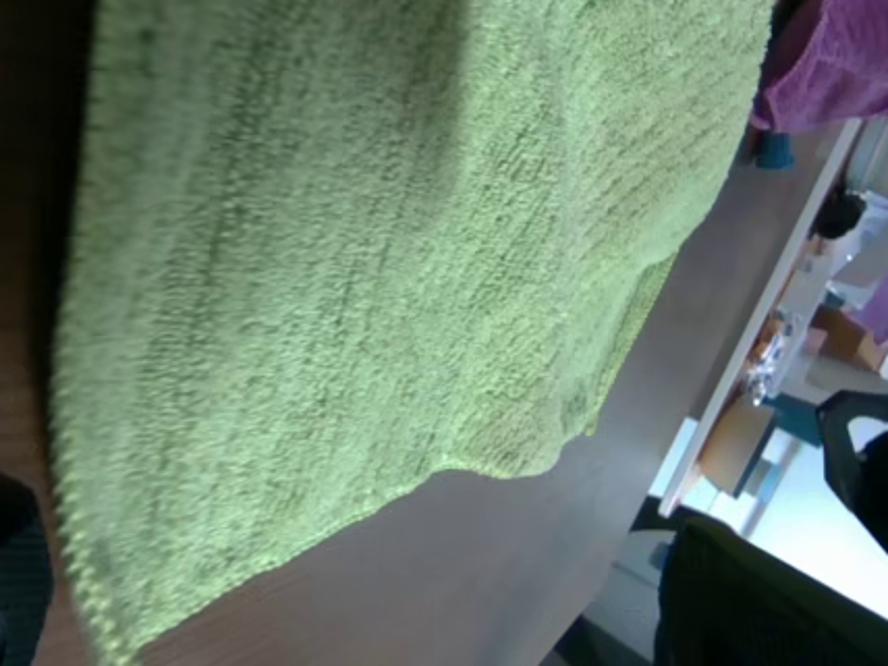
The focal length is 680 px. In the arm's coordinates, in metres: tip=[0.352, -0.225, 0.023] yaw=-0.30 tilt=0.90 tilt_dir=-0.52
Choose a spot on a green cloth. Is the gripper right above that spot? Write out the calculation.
Green cloth: at (413, 127)
Going straight down, the gripper lands at: (192, 443)
Gap right in the picture ≈ 0.058 m
Gap up in the picture ≈ 0.038 m
Picture right, in the arm's axes = (cos(yaw), sin(yaw)) = (cos(-0.30), sin(-0.30)) = (0.955, -0.296)
Picture up, in the arm's axes = (-sin(yaw), cos(yaw)) = (0.296, 0.955)
Move = gap right × picture right + gap up × picture up = 0.058 × (0.955, -0.296) + 0.038 × (0.296, 0.955) = (0.067, 0.019) m
Goal = tip + move = (0.352, -0.225) + (0.067, 0.019) = (0.419, -0.206) m
Distance to move = √(0.067² + 0.019²) = 0.070 m
Lined up (within 0.02 m)? 0.070 ≥ 0.02, so no
